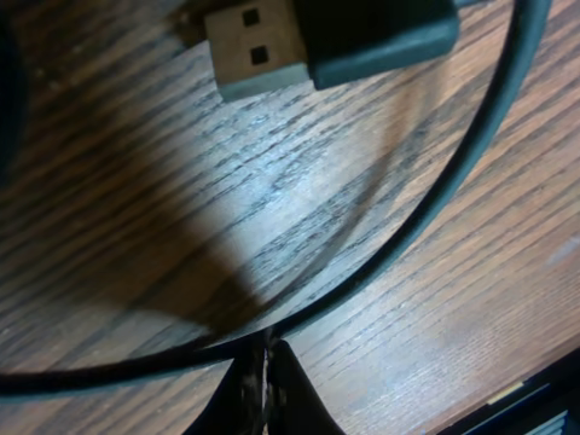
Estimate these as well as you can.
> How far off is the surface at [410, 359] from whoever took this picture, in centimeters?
About 14.5 centimeters.
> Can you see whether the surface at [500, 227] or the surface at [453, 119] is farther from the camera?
The surface at [500, 227].
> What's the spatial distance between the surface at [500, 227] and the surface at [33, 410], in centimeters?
About 13.0 centimeters.
